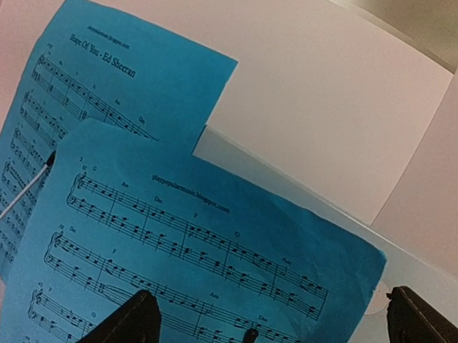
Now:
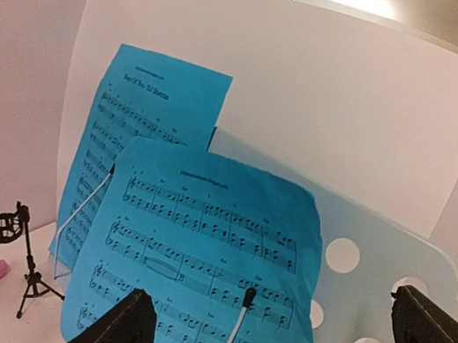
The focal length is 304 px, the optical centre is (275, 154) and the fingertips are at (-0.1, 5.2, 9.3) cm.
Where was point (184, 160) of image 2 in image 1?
[160, 161]
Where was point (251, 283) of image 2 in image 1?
[252, 323]
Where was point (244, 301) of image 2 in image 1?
out of view
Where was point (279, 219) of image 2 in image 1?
[310, 265]
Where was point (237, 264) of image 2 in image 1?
[234, 302]
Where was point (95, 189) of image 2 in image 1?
[28, 182]
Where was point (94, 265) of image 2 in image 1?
[32, 289]
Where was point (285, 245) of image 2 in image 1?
[311, 291]
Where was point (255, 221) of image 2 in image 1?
[267, 258]
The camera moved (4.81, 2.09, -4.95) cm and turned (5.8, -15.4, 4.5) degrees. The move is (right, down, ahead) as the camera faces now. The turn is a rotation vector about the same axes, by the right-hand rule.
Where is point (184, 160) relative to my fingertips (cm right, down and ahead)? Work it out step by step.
In image 1: (160, 161)
Lens distortion: small
With the camera's turn undone = (160, 161) rotated by (-5.8, 15.4, -4.5) degrees = (248, 196)
Shift in x = 248 - 184 = 64 px
Pixels from centre = 248 - 275 = -27 px
Depth = (focal length * move right - pixels from centre * move ahead) / shift = (304 * 4.81 - (-27) * (-4.95)) / 64 = (1462.24 - 133.65) / 64 = 1328.59 / 64 = 20.8 cm
Right of the camera: about -6.4 cm
Down from the camera: about 0.4 cm
From the fingertips = (right, down, depth) - fingertips = (-6.4, 0.4, 20.8) - (-0.1, 5.2, 9.3) = (-6.3, -4.8, 11.5) cm
Between the fingers? no
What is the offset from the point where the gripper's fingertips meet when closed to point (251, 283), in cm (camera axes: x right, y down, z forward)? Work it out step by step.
In image 1: (252, 323)
Lens distortion: large, but it mostly cancels out here
With the camera's turn undone = (252, 323) rotated by (-5.8, 15.4, -4.5) degrees = (352, 369)
Shift in x = 352 - 251 = 101 px
Pixels from centre = 352 - 275 = 77 px
Depth = (focal length * move right - pixels from centre * move ahead) / shift = (304 * 4.81 - 77 * (-4.95)) / 101 = (1462.24 - (-381.15)) / 101 = 1843.39 / 101 = 18.3 cm
Right of the camera: about -1.5 cm
Down from the camera: about 8.2 cm
From the fingertips = (right, down, depth) - fingertips = (-1.5, 8.2, 18.3) - (-0.1, 5.2, 9.3) = (-1.4, 3.0, 9.0) cm
Between the fingers? no
